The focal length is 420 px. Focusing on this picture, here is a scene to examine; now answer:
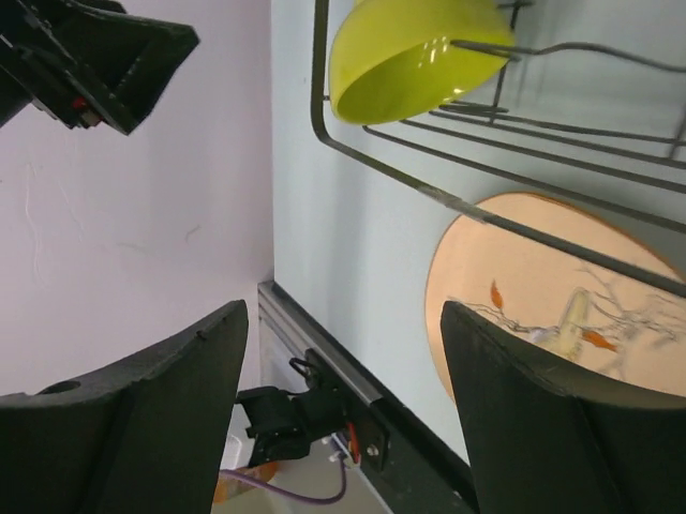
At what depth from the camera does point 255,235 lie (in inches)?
29.56

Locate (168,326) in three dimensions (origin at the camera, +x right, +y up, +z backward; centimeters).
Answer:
(-31.4, -11.5, -73.1)

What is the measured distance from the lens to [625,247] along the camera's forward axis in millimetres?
223

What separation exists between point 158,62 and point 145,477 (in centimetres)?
26.1

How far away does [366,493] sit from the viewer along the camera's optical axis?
0.581 meters

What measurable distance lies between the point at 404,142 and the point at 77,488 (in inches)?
14.32

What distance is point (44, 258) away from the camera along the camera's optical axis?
1.944 feet

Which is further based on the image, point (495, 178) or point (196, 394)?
point (495, 178)

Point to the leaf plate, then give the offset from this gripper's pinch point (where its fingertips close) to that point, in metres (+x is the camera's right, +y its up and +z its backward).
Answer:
(568, 300), offset (0.142, -0.009, -0.117)

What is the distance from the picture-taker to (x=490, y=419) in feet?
0.329

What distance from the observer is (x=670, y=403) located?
0.060 metres

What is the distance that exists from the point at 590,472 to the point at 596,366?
0.233 metres

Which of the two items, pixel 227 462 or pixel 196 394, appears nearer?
pixel 196 394

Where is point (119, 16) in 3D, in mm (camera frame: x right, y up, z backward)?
(-128, 136, -231)

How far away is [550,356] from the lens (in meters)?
0.095

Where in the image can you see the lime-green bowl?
(418, 54)

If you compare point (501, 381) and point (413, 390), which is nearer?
point (501, 381)

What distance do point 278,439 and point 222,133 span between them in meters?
0.457

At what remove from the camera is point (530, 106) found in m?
0.273
